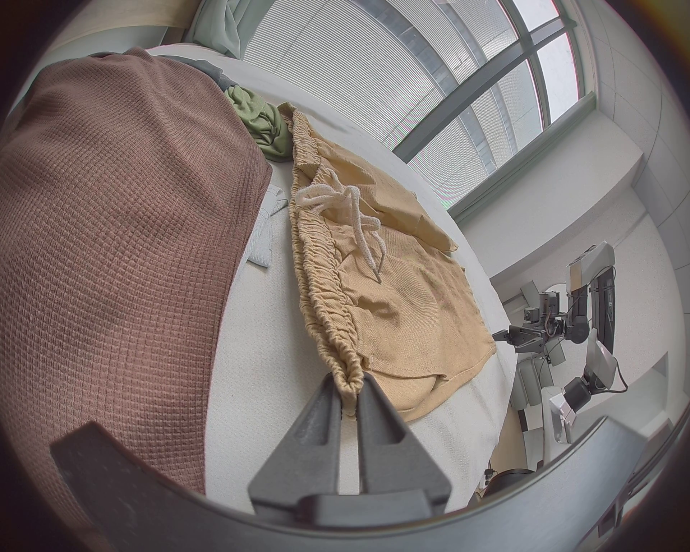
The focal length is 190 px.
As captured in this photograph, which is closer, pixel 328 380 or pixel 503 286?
pixel 328 380

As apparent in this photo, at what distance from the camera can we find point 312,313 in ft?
0.324

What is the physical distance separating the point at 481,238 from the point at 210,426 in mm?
2257

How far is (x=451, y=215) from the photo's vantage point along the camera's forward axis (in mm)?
1771

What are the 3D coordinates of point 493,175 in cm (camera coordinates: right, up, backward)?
(146.8, 100.0, -137.7)

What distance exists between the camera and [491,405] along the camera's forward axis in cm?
22.8

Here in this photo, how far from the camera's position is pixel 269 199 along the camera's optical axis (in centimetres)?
13.3

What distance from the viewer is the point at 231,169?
0.107 metres

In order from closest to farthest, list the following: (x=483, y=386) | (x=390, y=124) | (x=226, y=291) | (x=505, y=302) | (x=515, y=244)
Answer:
(x=226, y=291), (x=483, y=386), (x=390, y=124), (x=515, y=244), (x=505, y=302)

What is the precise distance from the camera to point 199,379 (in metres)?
0.053

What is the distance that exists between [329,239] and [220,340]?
96 mm

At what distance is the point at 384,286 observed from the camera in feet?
0.551

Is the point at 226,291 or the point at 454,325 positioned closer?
the point at 226,291

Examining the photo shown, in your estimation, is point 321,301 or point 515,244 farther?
point 515,244

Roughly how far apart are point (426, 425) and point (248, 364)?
0.507 feet

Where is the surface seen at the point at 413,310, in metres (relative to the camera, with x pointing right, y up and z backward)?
(0.070, -0.035, -0.181)

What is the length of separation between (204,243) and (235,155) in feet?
0.315

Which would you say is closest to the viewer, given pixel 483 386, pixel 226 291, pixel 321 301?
pixel 226 291

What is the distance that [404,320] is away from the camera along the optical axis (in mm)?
164

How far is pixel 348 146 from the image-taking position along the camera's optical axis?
39.4 cm

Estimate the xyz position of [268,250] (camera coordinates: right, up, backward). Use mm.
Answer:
(-53, 18, -124)

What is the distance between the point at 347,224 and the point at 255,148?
11.7 centimetres
